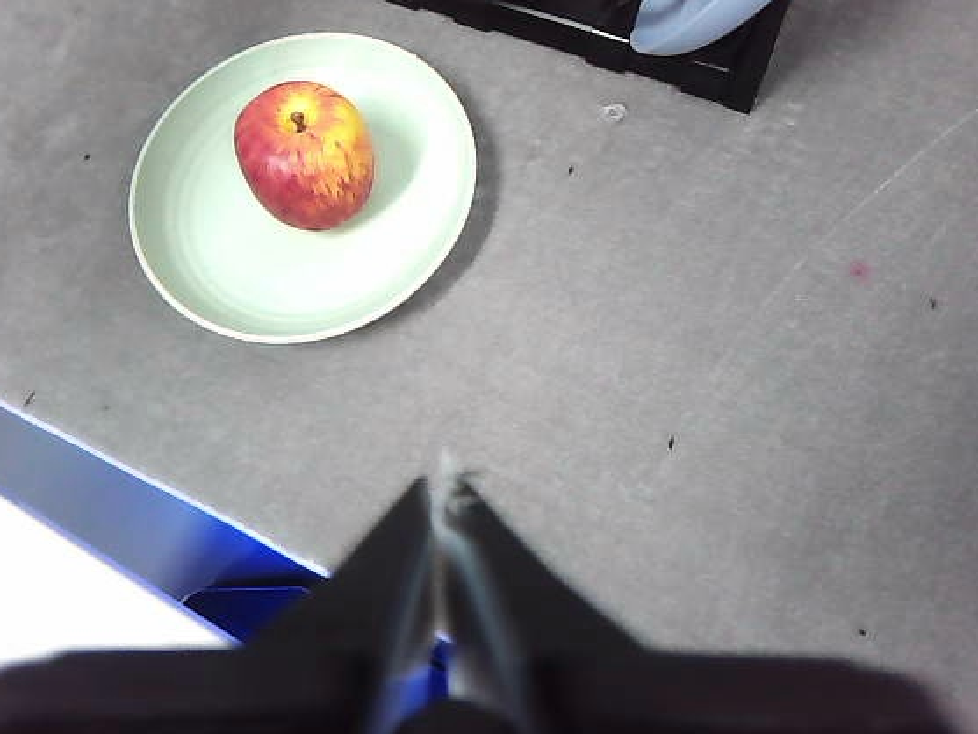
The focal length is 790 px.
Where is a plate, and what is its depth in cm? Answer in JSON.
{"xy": [237, 269], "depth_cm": 45.1}
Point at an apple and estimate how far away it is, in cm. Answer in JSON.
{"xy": [302, 157], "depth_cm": 39.6}
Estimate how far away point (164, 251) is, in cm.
44.8
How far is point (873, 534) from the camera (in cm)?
36.2
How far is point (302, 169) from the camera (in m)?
0.398
